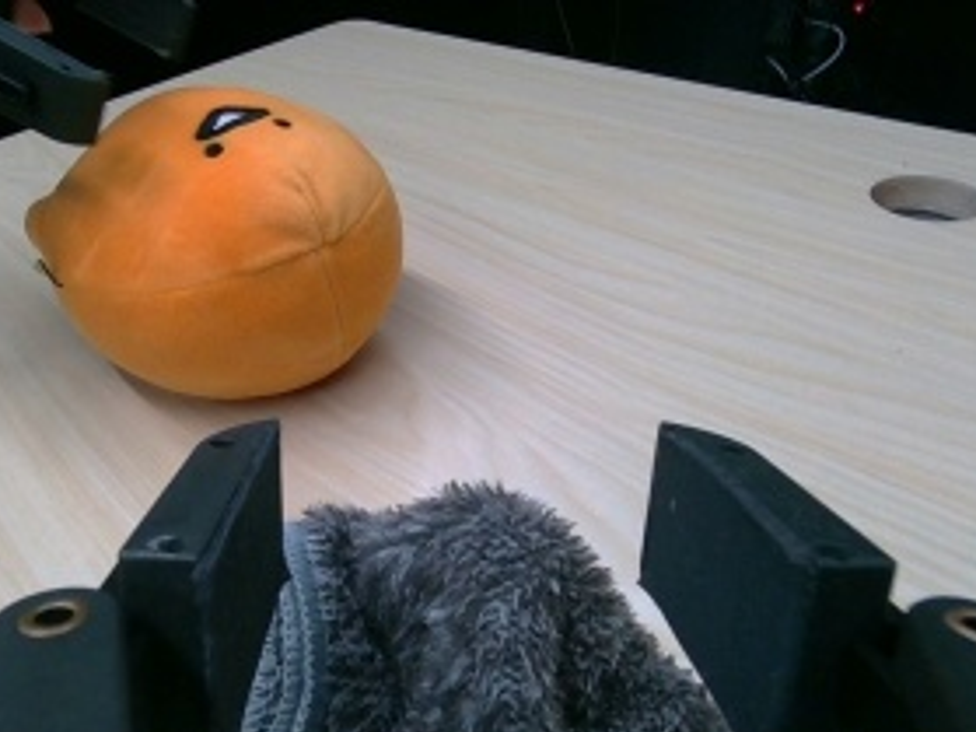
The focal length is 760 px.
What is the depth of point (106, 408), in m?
0.303
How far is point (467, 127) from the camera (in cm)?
47.3
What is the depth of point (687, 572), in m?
0.091
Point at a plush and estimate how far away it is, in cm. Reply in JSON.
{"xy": [222, 239], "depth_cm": 23.7}
